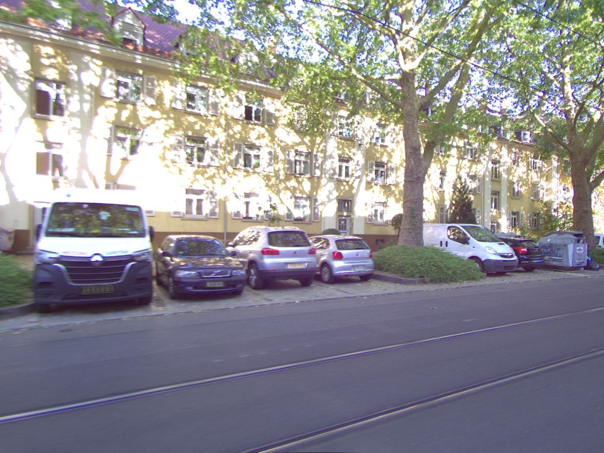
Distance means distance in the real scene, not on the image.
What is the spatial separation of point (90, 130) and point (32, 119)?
235 cm

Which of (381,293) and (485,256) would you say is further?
(485,256)

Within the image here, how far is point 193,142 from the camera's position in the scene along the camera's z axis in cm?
2182

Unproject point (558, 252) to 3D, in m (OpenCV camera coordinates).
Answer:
(11.44, 1.11, 16.09)

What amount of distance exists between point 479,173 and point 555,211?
9335 mm

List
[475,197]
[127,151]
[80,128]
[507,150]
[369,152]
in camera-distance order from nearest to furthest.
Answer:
[80,128] → [127,151] → [369,152] → [475,197] → [507,150]

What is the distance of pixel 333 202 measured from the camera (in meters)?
25.8

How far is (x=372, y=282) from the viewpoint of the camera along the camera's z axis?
36.3 ft

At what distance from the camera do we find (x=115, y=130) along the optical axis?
1997 cm

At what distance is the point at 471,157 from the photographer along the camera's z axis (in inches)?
1297

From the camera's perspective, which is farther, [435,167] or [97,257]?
[435,167]

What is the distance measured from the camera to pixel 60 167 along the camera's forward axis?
61.4ft

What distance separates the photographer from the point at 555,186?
126 feet

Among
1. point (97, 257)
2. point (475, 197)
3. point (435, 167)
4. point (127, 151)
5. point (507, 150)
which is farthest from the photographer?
point (507, 150)

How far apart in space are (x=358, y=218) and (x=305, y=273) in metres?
17.2

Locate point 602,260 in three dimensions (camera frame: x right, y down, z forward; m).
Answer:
(15.24, 1.64, 18.19)

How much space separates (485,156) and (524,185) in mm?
6882

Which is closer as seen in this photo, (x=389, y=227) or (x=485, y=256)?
(x=485, y=256)

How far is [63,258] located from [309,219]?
19.0 metres

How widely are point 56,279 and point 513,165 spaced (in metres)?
39.3

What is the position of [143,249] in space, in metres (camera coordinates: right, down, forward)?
(-3.15, 0.44, 7.56)

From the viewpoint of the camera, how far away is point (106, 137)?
19.6m

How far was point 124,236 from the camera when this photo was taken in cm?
769
